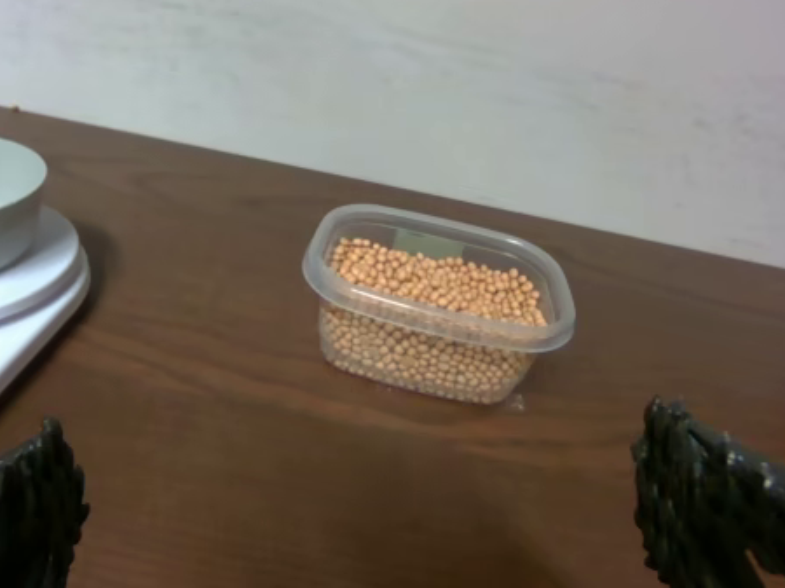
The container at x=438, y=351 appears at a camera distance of 0.316 metres.
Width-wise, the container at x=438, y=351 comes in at 0.147 metres.
